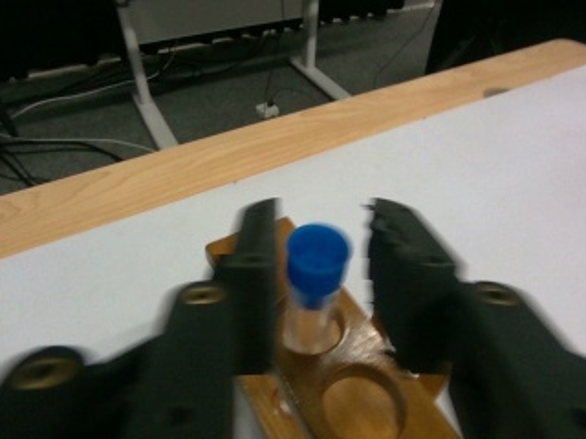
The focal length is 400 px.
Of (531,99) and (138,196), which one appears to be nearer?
(138,196)

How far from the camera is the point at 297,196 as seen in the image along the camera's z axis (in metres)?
0.298

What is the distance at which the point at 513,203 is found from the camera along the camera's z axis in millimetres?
300

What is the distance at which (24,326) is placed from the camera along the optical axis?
8.42 inches

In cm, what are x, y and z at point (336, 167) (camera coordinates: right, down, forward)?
(3.5, -4.2, 32.5)

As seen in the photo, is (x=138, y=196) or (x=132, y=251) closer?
(x=132, y=251)

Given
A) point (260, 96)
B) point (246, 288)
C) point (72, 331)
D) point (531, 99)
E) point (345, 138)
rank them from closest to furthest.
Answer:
point (246, 288), point (72, 331), point (345, 138), point (531, 99), point (260, 96)

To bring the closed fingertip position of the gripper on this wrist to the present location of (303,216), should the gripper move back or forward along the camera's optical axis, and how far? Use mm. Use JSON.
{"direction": "forward", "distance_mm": 169}

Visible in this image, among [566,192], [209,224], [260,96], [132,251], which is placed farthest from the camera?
[260,96]

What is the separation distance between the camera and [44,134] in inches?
56.60

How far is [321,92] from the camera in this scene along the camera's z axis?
67.02 inches

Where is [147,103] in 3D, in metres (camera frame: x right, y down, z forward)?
(-0.562, -0.449, 1.524)

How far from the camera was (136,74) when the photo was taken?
1.453 m

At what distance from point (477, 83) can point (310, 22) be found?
1335 mm

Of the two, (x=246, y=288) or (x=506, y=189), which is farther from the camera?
(x=506, y=189)

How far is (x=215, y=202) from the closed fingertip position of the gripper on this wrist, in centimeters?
19.0

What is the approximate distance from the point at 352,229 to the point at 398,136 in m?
0.131

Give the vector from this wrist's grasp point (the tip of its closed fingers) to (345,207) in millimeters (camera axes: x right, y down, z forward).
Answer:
(30, -16, 178)

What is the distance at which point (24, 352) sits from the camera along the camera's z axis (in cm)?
20.3

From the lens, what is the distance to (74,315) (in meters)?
0.220

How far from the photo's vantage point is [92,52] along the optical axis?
5.858 feet

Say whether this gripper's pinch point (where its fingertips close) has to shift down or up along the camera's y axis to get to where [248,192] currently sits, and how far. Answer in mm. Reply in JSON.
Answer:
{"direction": "up", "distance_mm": 28}

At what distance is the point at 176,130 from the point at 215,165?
120.9cm

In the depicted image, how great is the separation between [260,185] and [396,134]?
14.2 cm

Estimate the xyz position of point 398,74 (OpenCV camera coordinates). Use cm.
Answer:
(49.3, -68.3, 186.9)

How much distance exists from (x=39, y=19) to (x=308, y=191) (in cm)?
185.8

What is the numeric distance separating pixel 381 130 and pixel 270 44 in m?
1.857
